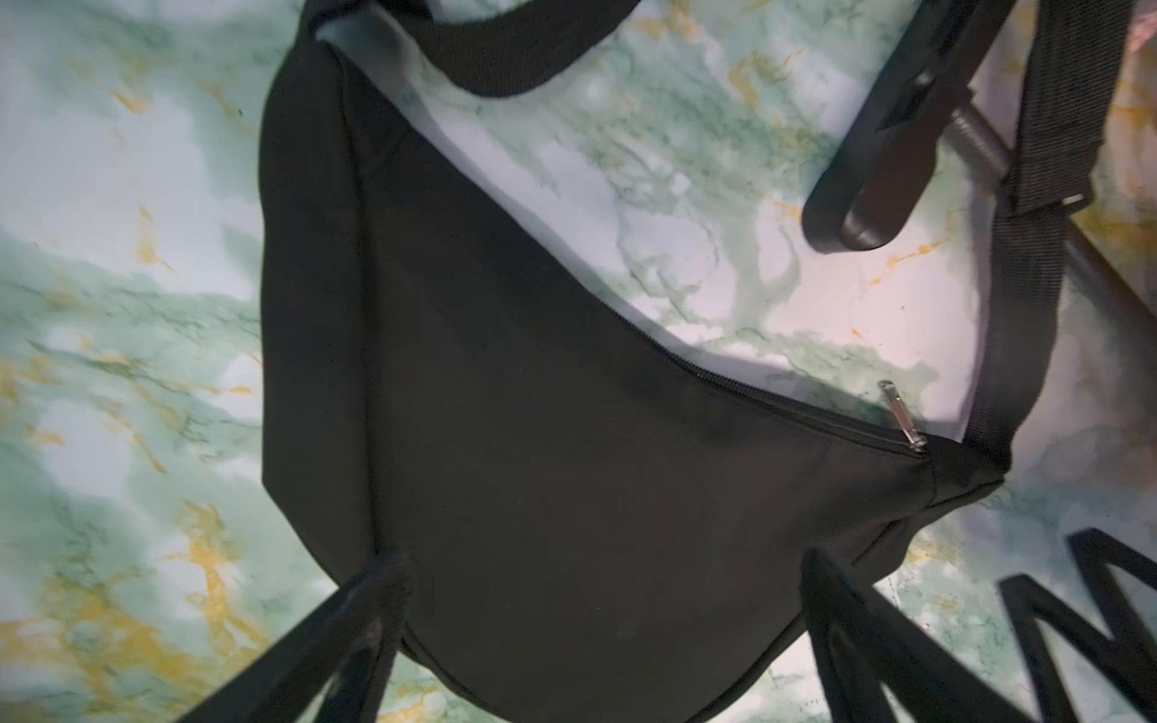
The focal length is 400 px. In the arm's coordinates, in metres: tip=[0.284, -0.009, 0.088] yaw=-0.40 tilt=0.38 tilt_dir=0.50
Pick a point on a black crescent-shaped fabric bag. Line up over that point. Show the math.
Black crescent-shaped fabric bag: at (562, 437)
Going straight down, the gripper lands at: (554, 438)
Offset right in the picture ~ 0.003 m
Offset up in the picture ~ 0.000 m
Picture right, in the arm's axes = (cos(yaw), sin(yaw)) = (cos(-0.40), sin(-0.40)) = (0.921, -0.389)
Picture up, in the arm's axes = (-sin(yaw), cos(yaw)) = (0.389, 0.921)
Move = offset right * picture right + offset up * picture up = 0.003 * (0.921, -0.389) + 0.000 * (0.389, 0.921) = (0.003, -0.001) m
Goal = tip + move = (0.284, -0.009) + (0.003, -0.001) = (0.287, -0.010) m
Distance to move = sqrt(0.003**2 + (-0.001)**2) = 0.003 m
Lined up to begin with (within 0.02 m)? 0.003 < 0.02, so yes
